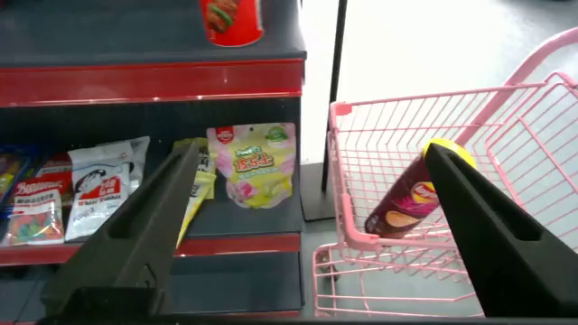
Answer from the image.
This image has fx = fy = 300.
Prompt: How far is the dark purple can at (411, 199) located from the surface at (46, 196)?
Response: 75.2 centimeters.

Prompt: The dark purple can at (411, 199) or the surface at (435, 51): which one is farther away from the camera?
Response: The surface at (435, 51).

Prompt: Give the depth of the surface at (88, 263) relative to the camera.
Response: 6.6 centimeters.

Prompt: How far is the surface at (435, 51) located from the surface at (88, 263)?
Response: 255.0 centimeters.

